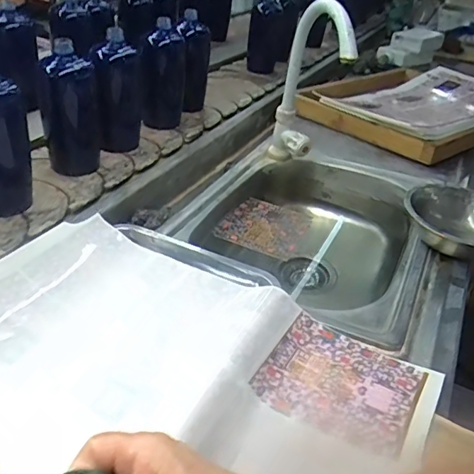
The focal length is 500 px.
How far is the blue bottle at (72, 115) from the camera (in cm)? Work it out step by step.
Endpoints: (62, 38), (74, 177)
Physical size ≈ 21.2 cm
Size in the image = √((74 − 62)² + (177 − 38)²) = 140 px
Distance from the camera = focal length × physical size / size in the image = 500 × 21.2 / 140 = 75.7 cm
